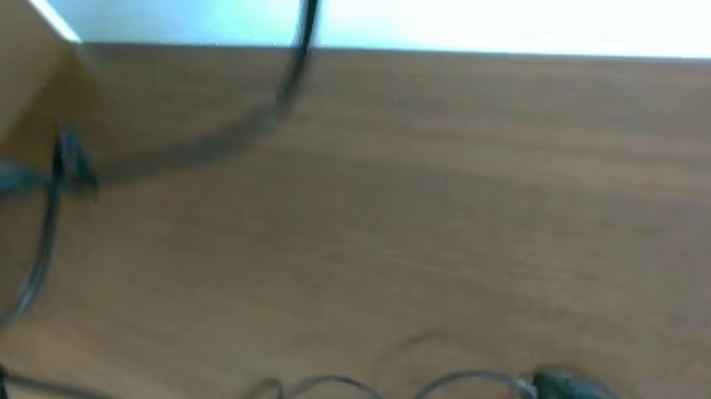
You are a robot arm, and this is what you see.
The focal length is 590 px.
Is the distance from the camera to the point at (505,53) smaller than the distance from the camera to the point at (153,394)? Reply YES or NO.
NO
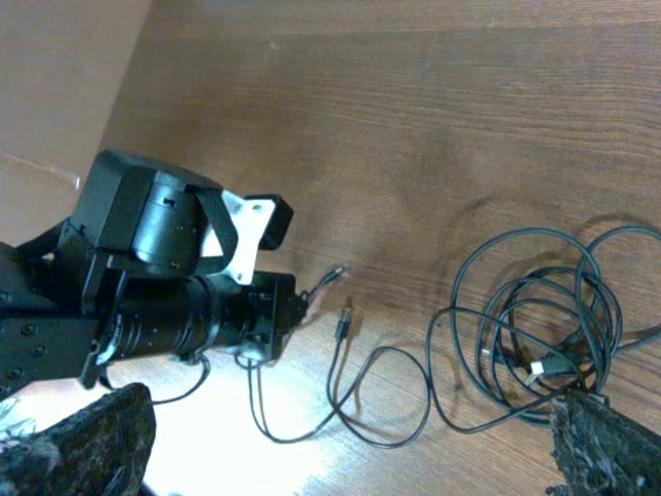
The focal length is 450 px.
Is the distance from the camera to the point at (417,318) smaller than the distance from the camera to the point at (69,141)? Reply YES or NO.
YES
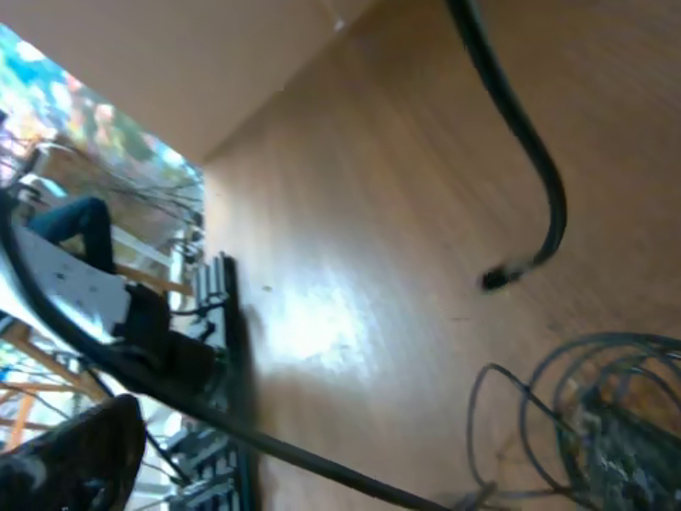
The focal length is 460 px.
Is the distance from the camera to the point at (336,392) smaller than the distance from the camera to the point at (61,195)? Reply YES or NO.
YES
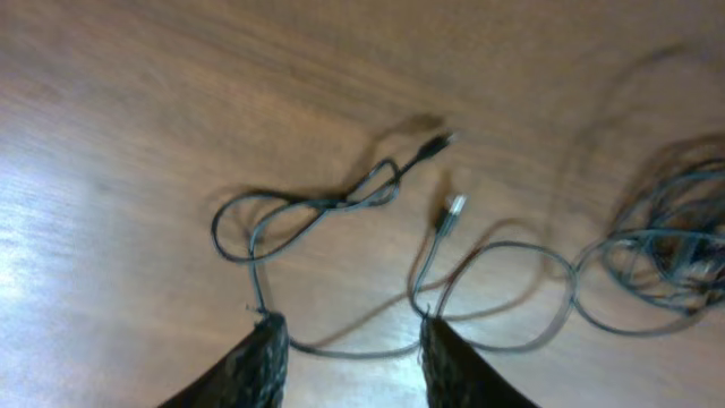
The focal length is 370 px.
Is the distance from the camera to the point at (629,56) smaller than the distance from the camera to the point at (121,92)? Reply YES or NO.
NO
